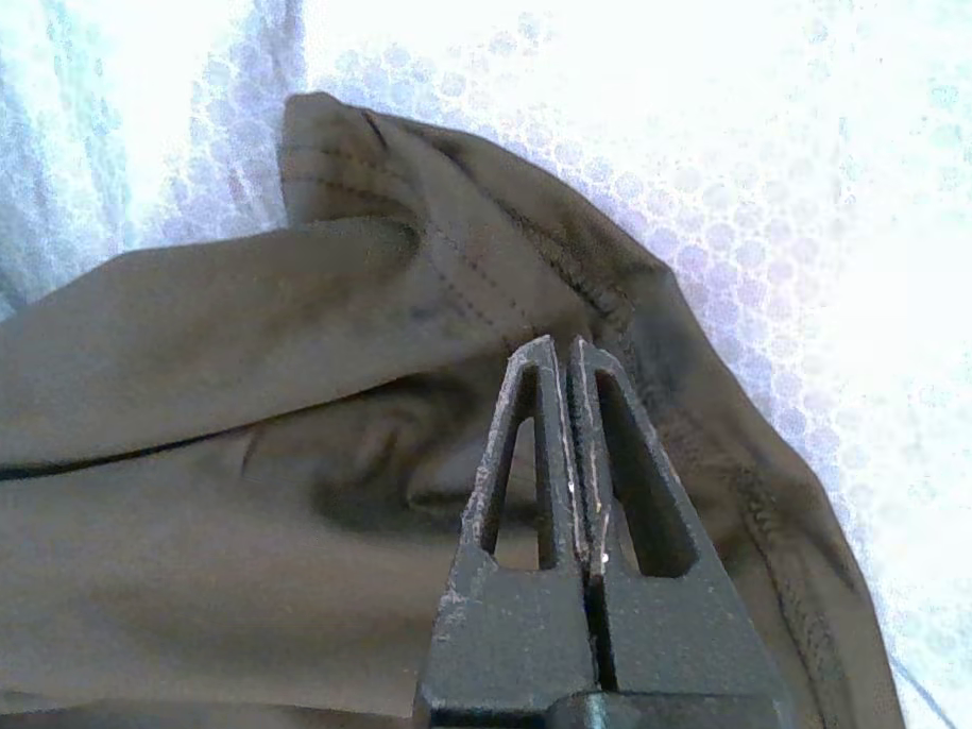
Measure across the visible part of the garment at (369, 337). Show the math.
Physical span ≈ 13.9 cm
Opposite edges: (362, 713), (374, 113)
Span in pixels = sqrt((374 - 362)^2 + (713 - 113)^2) = 600 px
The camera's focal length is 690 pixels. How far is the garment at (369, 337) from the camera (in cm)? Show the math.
Depth = focal length * physical span / span in pixels = 690 * 13.9 / 600 = 16.0 cm
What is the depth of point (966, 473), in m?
0.172
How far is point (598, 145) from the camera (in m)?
0.174
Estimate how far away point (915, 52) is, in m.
0.164
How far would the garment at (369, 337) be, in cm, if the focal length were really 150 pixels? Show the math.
Depth = focal length * physical span / span in pixels = 150 * 13.9 / 600 = 3.5 cm
